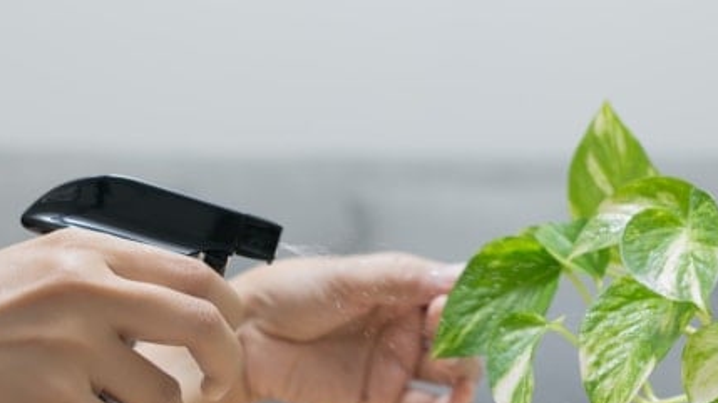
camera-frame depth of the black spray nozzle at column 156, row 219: 943 mm
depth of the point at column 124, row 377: 909 mm
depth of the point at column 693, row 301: 937 mm
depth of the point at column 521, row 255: 1025 mm
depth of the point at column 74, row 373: 902 mm
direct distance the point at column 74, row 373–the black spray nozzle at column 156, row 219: 75 mm
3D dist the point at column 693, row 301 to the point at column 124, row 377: 210 mm
